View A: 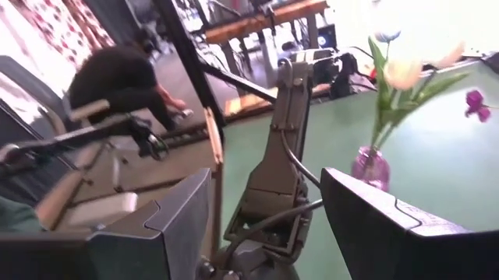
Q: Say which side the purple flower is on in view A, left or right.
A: Right.
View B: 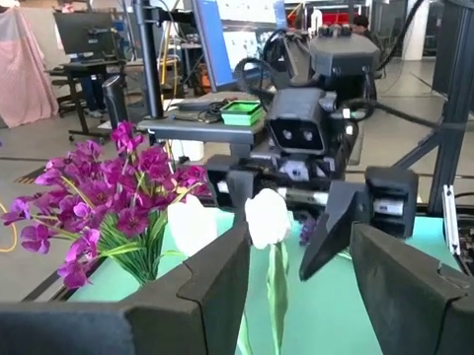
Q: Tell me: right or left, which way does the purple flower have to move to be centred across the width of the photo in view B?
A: Right.
